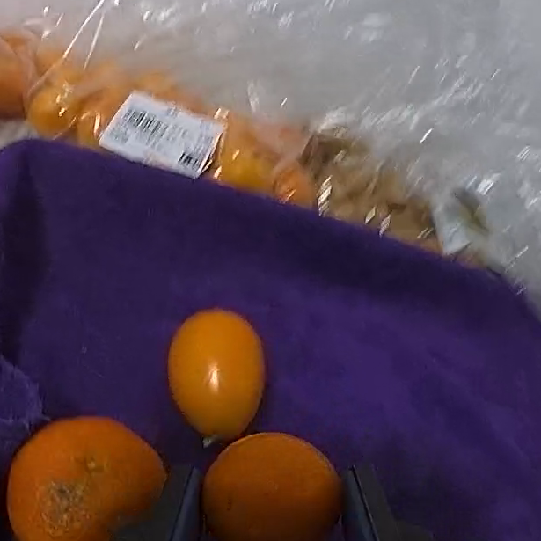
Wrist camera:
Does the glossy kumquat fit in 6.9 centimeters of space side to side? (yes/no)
Yes
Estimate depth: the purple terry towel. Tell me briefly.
Maybe 24.9 centimeters.
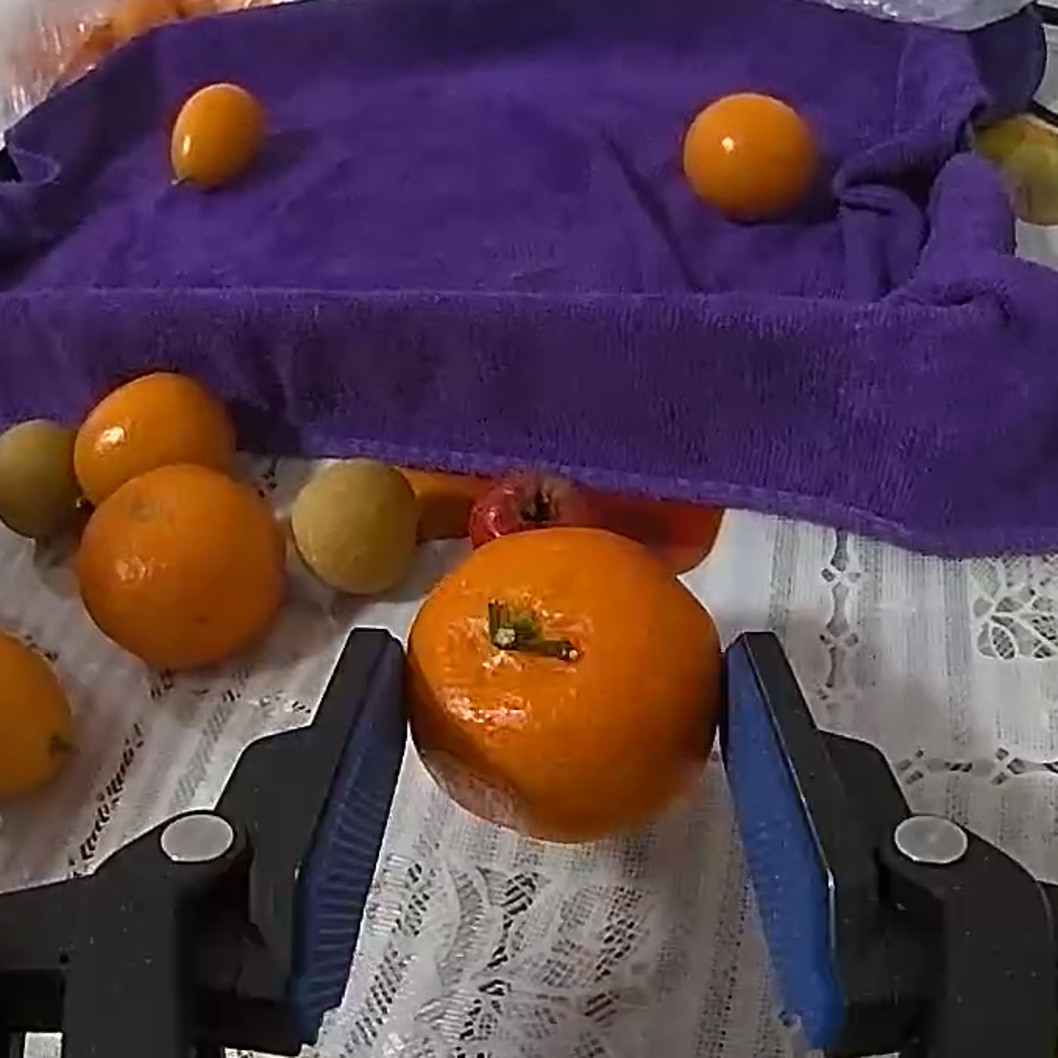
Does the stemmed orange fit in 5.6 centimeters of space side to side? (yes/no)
Yes
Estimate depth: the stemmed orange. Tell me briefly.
Maybe 10.2 centimeters.
